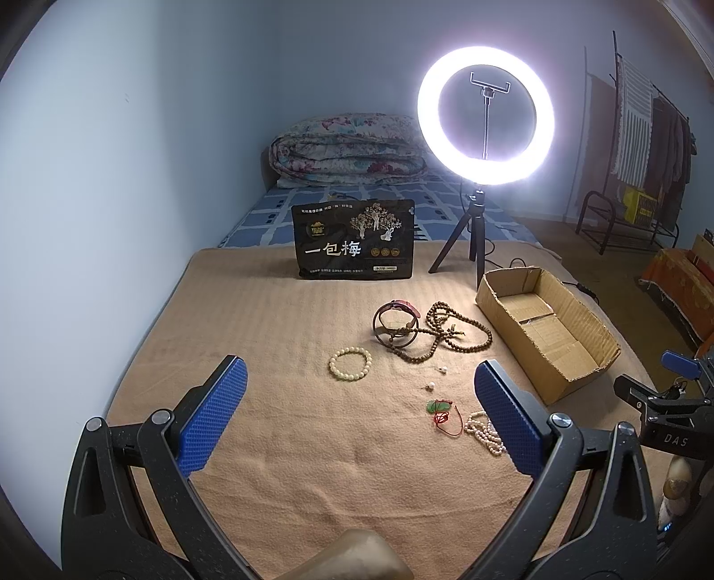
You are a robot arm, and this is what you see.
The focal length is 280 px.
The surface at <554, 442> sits 5.5cm from the camera.
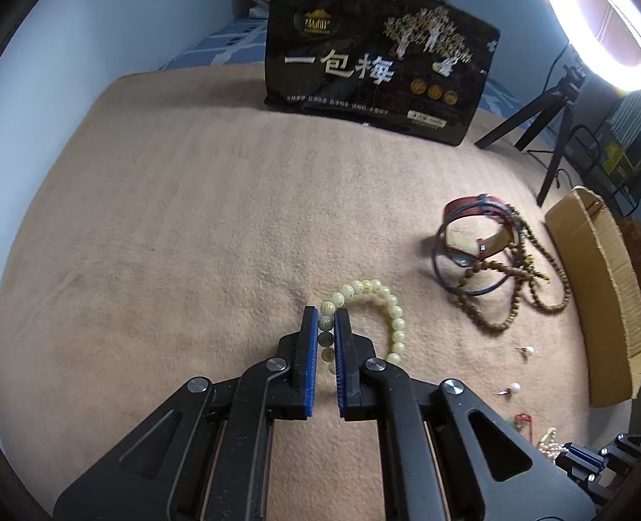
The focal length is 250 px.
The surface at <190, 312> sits 13.6cm from the camera.
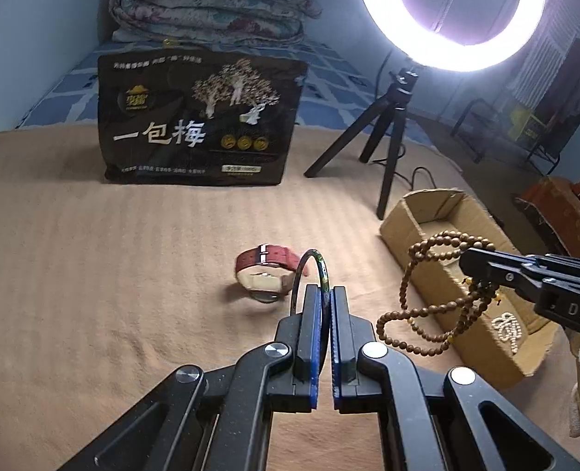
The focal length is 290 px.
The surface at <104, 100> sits 23.7cm from the camera.
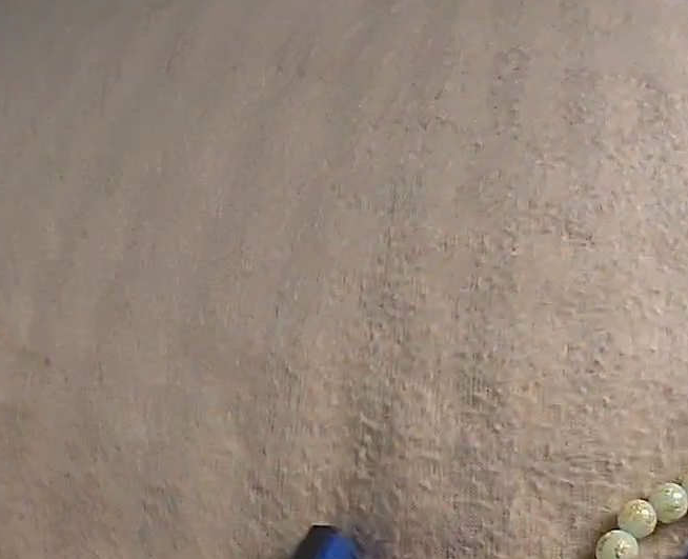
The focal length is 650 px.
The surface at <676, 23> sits 18.9cm from the camera.
